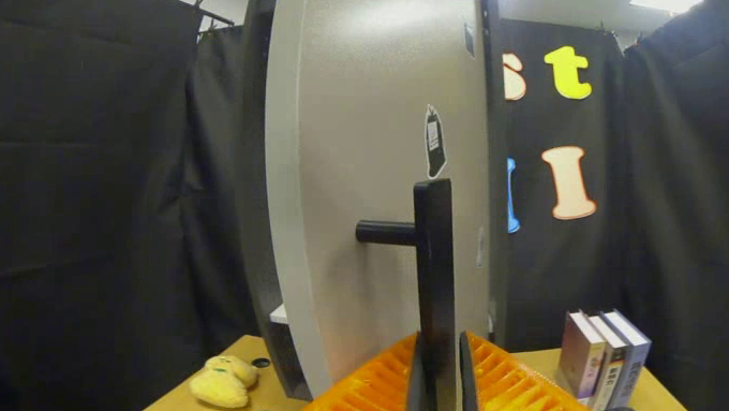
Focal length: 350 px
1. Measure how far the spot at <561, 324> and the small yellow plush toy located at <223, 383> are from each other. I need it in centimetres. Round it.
110
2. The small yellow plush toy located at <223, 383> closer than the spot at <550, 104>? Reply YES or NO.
YES
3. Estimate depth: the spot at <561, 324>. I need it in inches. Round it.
42
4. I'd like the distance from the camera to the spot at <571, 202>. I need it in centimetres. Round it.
110
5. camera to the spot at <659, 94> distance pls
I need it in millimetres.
863
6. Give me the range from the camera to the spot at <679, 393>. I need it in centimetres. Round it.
58
